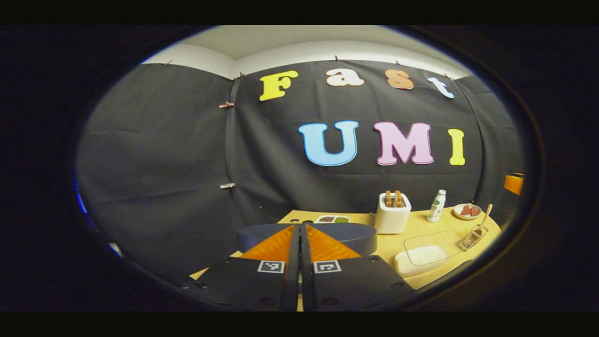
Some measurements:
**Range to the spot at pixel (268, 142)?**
89.3 cm

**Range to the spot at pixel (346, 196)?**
80.3 cm

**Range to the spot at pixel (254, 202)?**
98.3 cm

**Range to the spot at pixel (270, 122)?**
89.5 cm

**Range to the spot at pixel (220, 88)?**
85.3 cm

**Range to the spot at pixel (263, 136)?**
89.7 cm

